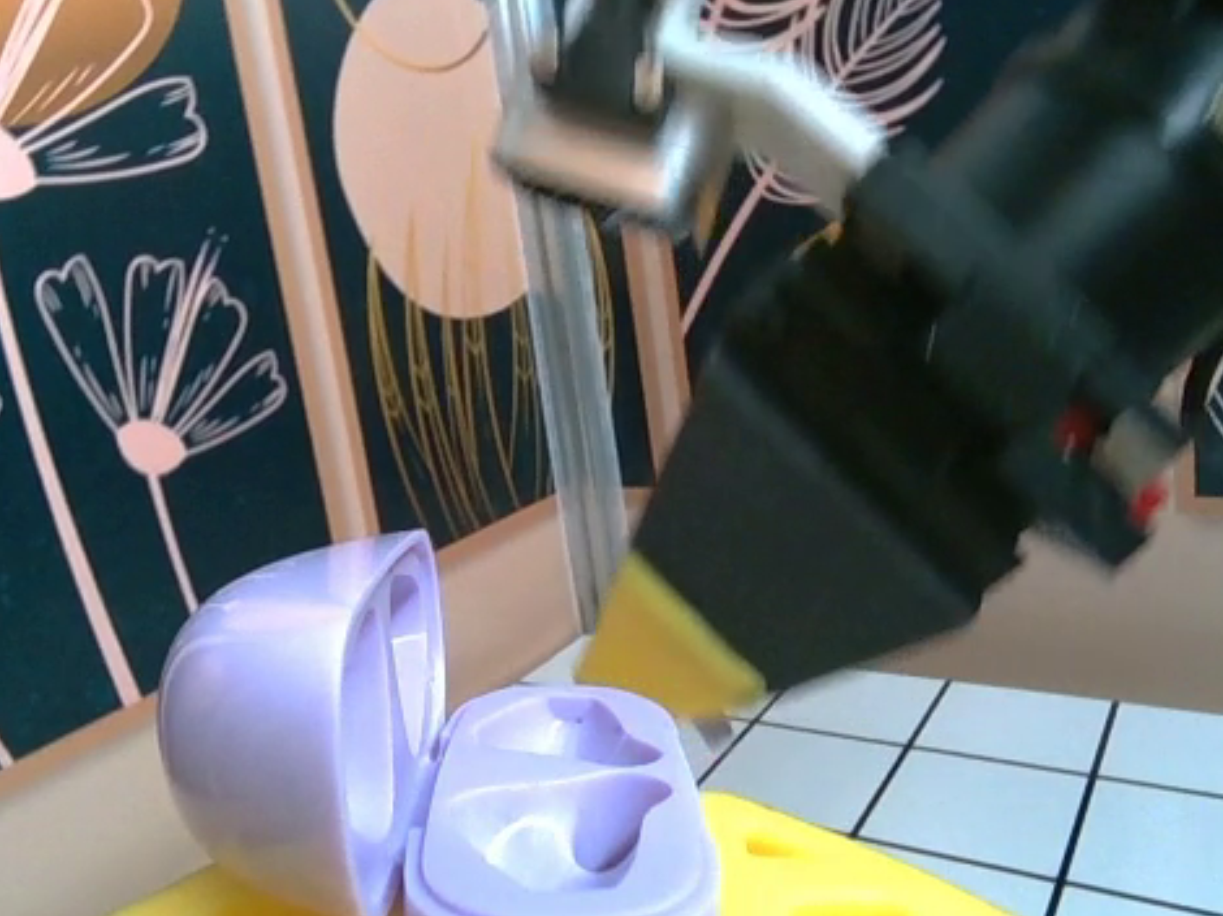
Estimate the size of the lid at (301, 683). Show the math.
Real span: about 2.5 cm
Edge pixels: (301, 555), (301, 904)
Span in the image = 904 - 555 = 349 px
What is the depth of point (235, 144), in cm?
62.1
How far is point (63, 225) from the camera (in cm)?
53.6
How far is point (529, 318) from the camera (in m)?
0.860
